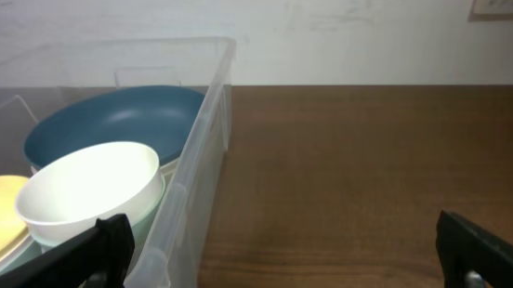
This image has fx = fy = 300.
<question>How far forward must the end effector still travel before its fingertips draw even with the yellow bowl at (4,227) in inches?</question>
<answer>3.9</answer>
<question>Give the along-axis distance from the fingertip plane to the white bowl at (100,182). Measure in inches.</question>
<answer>3.8</answer>
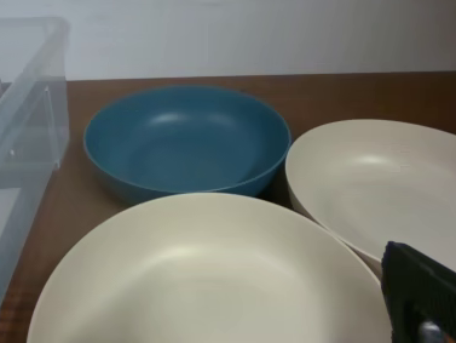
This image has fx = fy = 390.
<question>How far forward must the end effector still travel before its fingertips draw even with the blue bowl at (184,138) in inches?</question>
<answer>13.3</answer>
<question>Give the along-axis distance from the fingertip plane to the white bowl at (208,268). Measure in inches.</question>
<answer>5.8</answer>
